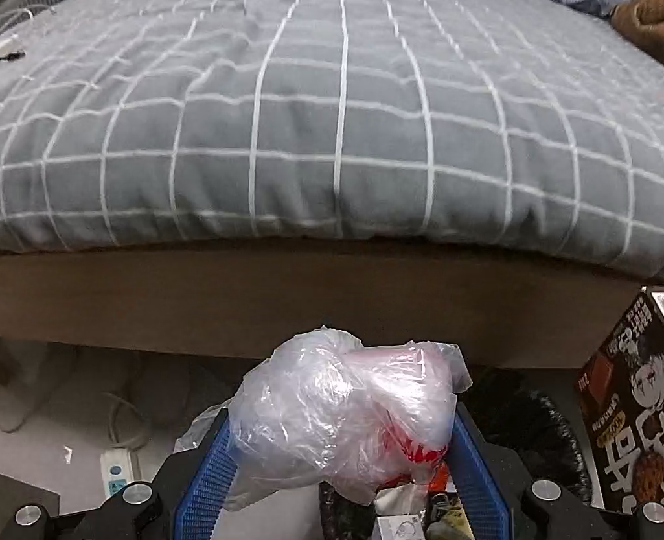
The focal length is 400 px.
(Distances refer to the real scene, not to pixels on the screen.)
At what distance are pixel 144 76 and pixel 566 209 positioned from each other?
0.944 ft

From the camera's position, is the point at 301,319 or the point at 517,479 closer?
the point at 517,479

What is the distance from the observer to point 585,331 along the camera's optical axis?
0.330 m

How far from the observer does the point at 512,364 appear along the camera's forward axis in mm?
389

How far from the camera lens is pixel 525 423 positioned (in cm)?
38.2

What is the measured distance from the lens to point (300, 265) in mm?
276

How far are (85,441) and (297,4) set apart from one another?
72.1 cm

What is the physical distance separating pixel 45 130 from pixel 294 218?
0.627 ft

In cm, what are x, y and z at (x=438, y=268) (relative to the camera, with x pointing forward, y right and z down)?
(27.4, 7.5, -0.2)

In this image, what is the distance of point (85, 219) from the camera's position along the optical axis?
22.0cm

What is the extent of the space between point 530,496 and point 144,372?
704 mm

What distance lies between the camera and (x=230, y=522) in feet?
1.637

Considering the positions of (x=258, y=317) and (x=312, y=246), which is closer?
(x=312, y=246)

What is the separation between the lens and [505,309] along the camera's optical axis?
308 mm

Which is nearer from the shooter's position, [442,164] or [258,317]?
[442,164]

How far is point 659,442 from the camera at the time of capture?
121 mm

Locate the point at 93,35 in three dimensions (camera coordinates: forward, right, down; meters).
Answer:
(0.306, -0.244, -0.253)
